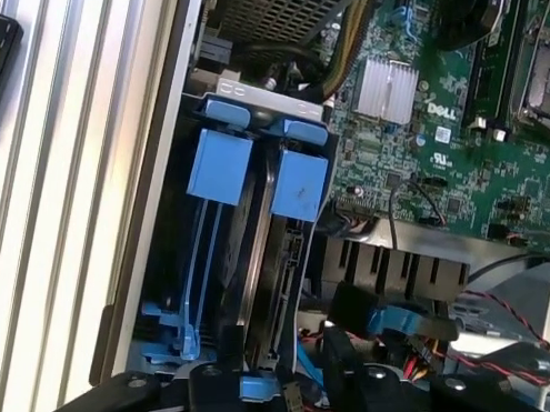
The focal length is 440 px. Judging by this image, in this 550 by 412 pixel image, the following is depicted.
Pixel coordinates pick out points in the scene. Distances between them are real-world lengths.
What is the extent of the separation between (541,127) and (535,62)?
2.26 inches

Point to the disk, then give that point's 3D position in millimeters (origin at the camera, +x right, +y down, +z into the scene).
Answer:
(269, 268), at (-2, 26, 183)

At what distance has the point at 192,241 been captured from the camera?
0.641 ft

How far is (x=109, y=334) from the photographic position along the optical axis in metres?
0.152

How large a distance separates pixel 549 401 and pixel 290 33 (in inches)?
11.30

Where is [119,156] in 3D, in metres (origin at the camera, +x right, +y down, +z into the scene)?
(-0.113, -0.036, 0.312)

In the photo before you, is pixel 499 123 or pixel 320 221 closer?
pixel 320 221

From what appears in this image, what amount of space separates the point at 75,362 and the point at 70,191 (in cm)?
12.7

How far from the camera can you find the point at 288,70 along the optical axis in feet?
1.044

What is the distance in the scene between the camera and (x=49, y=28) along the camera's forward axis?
0.962ft

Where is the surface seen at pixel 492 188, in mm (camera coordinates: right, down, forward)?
(182, -15, 374)

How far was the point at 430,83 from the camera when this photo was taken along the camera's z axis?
0.353m

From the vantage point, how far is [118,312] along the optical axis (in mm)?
149

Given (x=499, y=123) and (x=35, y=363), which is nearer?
(x=35, y=363)

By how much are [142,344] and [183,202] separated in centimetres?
6.8

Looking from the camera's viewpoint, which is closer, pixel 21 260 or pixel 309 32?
pixel 309 32

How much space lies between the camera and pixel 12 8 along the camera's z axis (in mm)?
286

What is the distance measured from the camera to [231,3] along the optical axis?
0.214 metres
